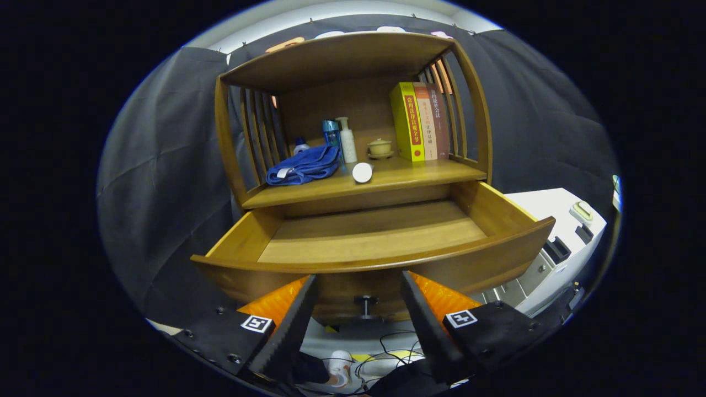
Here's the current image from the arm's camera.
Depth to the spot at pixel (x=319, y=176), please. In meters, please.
approx. 0.442 meters

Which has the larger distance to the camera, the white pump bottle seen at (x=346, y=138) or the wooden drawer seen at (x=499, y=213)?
the white pump bottle

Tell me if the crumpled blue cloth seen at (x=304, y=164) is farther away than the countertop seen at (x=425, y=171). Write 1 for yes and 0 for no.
1

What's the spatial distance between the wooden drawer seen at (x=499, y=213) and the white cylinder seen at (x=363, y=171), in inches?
approx. 10.9 inches

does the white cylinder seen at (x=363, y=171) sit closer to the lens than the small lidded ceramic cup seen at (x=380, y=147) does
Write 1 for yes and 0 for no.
1

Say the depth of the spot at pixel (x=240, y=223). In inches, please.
approx. 12.6 inches

